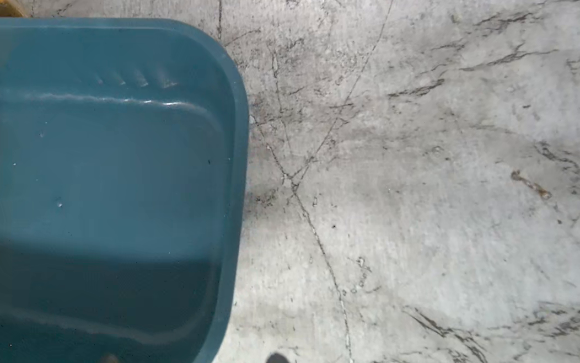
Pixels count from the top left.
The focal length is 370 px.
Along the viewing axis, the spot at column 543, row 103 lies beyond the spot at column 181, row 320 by 3.7 cm.
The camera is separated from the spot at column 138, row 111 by 22.3 cm.
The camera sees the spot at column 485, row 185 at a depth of 22.8 cm.
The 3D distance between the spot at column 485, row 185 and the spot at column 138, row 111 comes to 20.0 cm.
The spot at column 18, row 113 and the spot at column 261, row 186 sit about 17.4 cm from each other.
